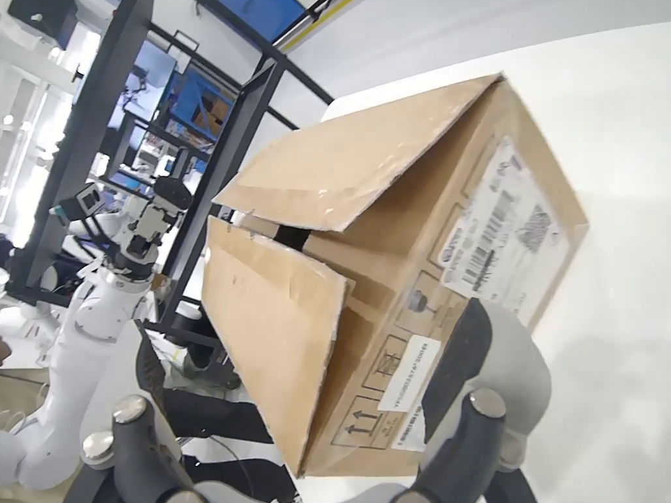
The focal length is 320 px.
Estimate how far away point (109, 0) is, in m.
2.907
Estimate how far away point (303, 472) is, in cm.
18.5
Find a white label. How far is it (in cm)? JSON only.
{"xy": [408, 379], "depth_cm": 20.4}
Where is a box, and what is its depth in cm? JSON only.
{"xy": [431, 201], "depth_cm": 16.2}
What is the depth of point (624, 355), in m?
0.199
